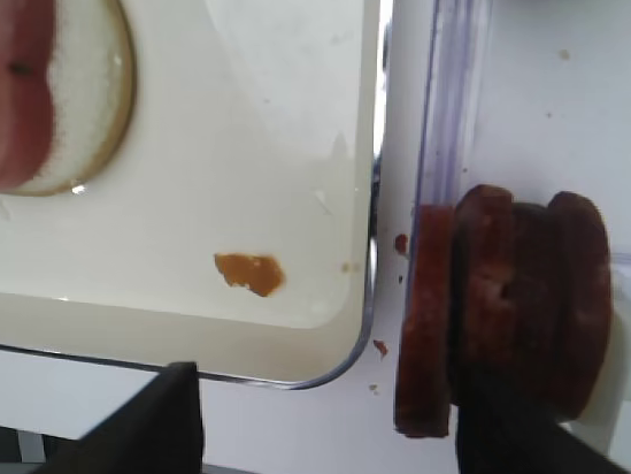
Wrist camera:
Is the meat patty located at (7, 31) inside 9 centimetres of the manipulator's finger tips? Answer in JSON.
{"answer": false}

